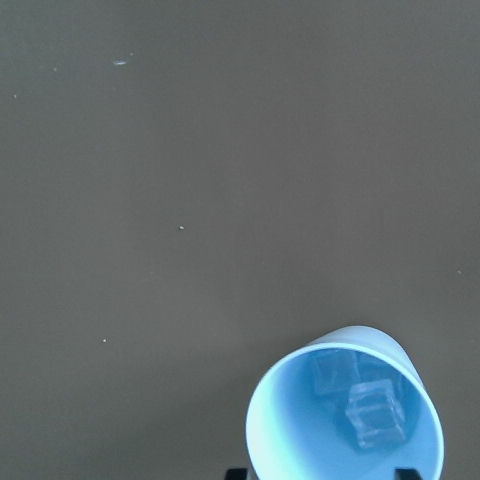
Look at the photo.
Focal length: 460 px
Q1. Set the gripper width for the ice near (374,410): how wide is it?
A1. 3.1 centimeters

